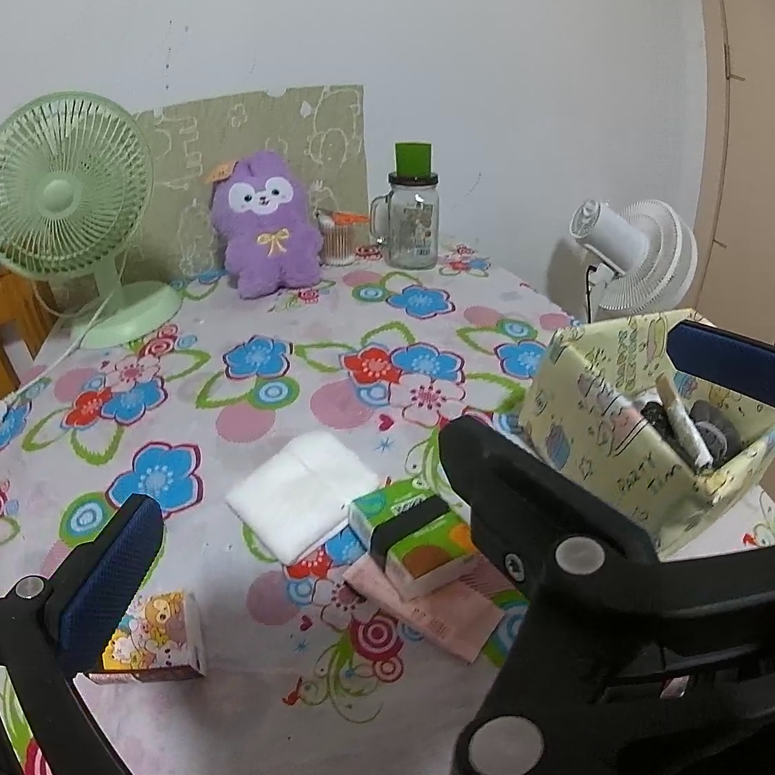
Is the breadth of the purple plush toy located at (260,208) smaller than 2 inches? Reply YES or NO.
NO.
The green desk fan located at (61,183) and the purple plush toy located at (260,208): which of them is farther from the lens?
The purple plush toy.
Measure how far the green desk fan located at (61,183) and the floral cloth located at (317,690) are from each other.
Roughly 19 inches.
